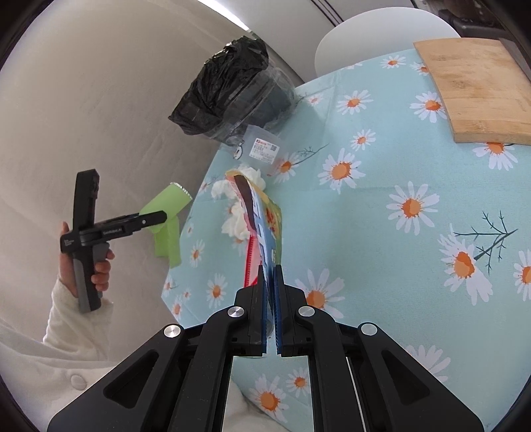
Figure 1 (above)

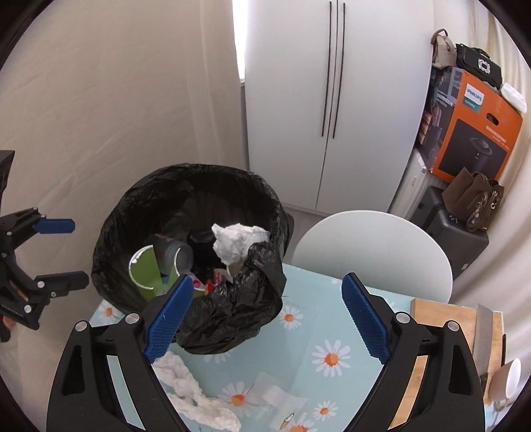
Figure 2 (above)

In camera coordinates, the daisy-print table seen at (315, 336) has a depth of 28.6cm.
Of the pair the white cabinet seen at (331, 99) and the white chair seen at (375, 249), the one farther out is the white cabinet.
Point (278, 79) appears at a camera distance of 90.4cm.
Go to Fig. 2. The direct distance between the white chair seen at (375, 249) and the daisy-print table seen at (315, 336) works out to 21.6cm.
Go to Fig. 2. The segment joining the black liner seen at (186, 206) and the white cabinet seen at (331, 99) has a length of 93.9cm.
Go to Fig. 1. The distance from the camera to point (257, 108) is 32.4cm.
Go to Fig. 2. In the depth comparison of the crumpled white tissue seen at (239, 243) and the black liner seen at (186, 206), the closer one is the crumpled white tissue.
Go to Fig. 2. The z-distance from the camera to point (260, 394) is 22.2cm.
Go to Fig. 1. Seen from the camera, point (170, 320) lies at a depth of 68.6cm.
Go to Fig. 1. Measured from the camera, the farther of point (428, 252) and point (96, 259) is point (96, 259).
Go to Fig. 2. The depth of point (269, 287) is 16.1cm.
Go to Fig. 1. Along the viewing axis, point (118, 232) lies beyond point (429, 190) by 6.5cm.
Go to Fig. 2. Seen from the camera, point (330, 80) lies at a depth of 80.7cm.
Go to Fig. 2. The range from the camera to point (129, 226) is 25.9cm.
